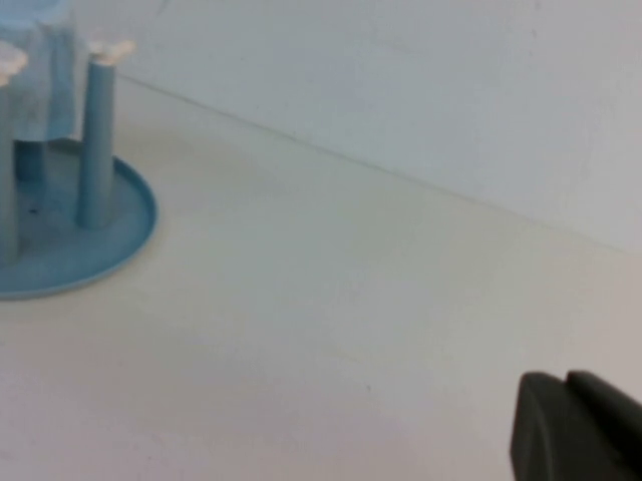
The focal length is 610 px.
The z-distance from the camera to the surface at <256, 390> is 36.1 centimeters.
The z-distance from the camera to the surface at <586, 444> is 8.8 centimeters.
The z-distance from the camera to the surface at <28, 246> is 40.7 centimeters.
